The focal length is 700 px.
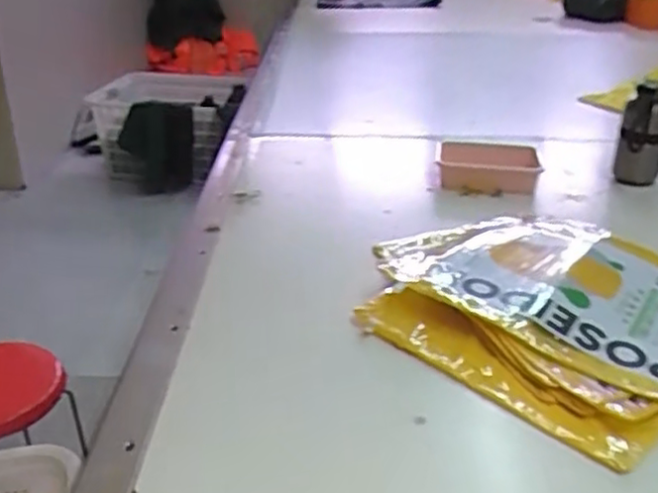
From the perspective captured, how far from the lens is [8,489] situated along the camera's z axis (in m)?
1.205

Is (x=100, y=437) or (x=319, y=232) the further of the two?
(x=319, y=232)

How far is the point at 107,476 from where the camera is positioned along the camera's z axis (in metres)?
0.605

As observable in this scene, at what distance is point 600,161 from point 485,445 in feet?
2.520

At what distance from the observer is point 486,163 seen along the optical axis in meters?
1.255

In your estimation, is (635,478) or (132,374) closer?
(635,478)

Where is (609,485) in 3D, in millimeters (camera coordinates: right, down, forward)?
(241, 205, 606)

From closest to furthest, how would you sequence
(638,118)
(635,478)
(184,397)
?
1. (635,478)
2. (184,397)
3. (638,118)

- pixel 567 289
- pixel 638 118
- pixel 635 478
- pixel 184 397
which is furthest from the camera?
pixel 638 118

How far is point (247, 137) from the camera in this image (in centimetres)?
143.0

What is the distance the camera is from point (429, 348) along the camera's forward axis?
2.545ft

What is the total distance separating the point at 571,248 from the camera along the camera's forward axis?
915 mm

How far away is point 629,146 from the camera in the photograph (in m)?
1.199

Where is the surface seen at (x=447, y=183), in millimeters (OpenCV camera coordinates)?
(204, -109, 1215)

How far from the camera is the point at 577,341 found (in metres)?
0.757

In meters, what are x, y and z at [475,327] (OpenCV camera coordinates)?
(0.163, 0.090, 0.788)

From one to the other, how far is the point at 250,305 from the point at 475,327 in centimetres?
52.1

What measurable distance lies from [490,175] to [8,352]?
94.8 centimetres

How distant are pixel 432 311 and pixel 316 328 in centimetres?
13.4

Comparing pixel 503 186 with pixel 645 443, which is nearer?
pixel 645 443

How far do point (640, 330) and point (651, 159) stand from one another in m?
0.534

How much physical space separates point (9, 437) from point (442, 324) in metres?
0.867

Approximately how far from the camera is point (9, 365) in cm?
130.1
